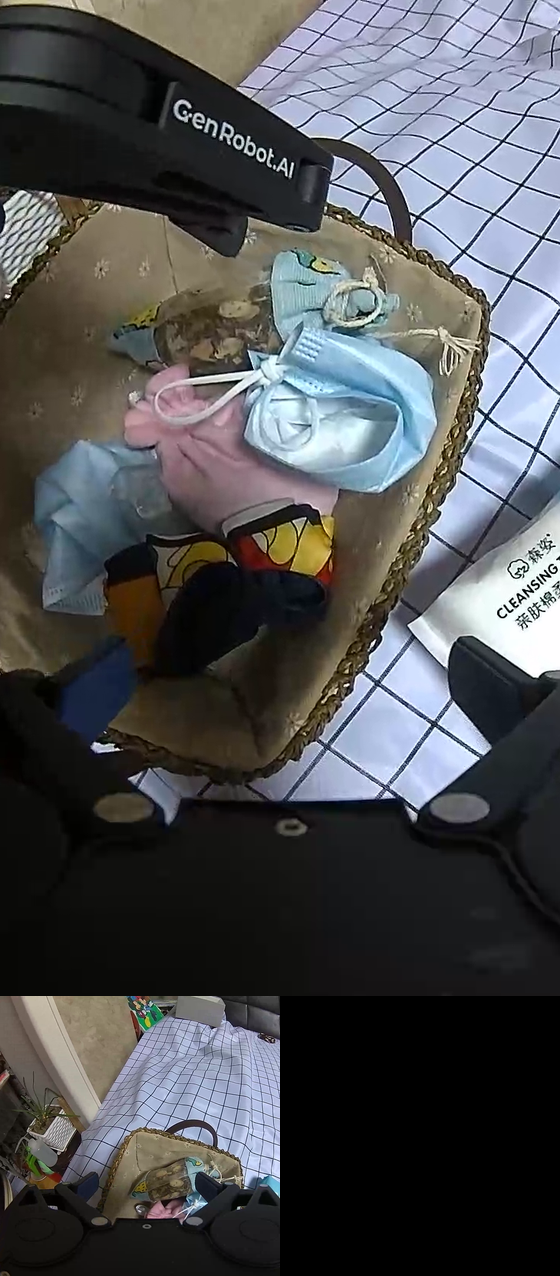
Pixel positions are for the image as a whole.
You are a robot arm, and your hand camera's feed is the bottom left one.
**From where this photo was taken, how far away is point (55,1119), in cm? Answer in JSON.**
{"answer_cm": 47.7}

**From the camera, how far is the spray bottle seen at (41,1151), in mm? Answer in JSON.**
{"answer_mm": 473}

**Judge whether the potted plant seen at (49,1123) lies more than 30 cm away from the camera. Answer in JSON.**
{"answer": true}

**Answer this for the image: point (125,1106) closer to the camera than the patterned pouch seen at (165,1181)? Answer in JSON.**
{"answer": false}

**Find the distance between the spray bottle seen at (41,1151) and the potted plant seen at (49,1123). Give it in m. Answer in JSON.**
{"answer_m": 0.100}

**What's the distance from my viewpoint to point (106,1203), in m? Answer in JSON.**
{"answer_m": 0.170}

